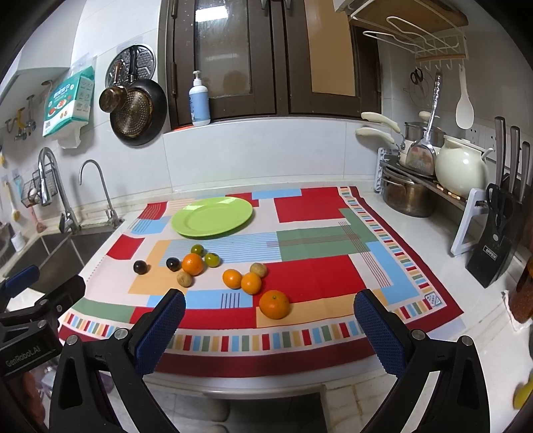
Could you estimate how far the green fruit near (212,259) is from the camera? (in inches) No need to be exact.
=> It's roughly 14 in from the lens.
Could you estimate how far the sink tap near (113,220) is from the camera? (in inches) No need to be exact.
=> It's roughly 22 in from the lens.
Could you estimate how far the round lime-green plate is from the camera? (in inches) No need to be exact.
=> It's roughly 21 in from the lens.
Could you estimate how far the orange near (274,304) is from the camera? (in inches) No need to be exact.
=> It's roughly 10 in from the lens.
